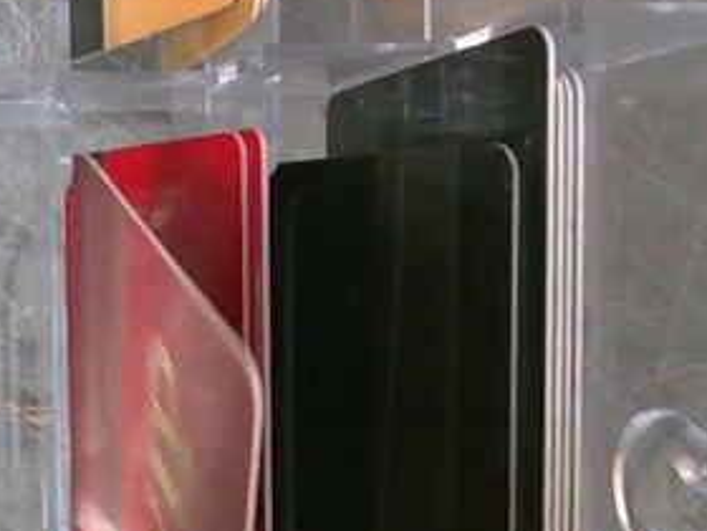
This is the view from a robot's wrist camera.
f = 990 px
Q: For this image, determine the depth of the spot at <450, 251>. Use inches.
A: Depth: 3.9 inches.
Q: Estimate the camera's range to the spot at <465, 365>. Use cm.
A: 9.7 centimetres.
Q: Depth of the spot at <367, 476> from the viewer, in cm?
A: Estimated at 10.8 centimetres.
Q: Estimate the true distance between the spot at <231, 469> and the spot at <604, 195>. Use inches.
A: About 5.0 inches, straight-line.
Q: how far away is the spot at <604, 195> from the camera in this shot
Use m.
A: The depth is 0.196 metres.
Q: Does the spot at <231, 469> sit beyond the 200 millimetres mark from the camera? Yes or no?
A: no
